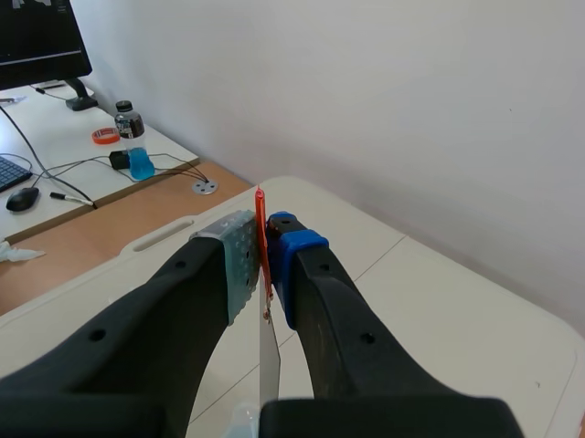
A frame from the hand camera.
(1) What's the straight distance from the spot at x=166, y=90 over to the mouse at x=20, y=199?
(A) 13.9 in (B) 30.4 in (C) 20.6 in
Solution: (C)
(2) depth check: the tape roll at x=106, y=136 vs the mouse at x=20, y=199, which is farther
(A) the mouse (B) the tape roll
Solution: (B)
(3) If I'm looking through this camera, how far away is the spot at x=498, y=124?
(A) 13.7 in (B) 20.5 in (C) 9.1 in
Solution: (B)
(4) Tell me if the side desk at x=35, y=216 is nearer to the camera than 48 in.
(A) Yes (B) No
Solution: (A)
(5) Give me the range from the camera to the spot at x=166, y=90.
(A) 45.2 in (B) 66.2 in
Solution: (A)
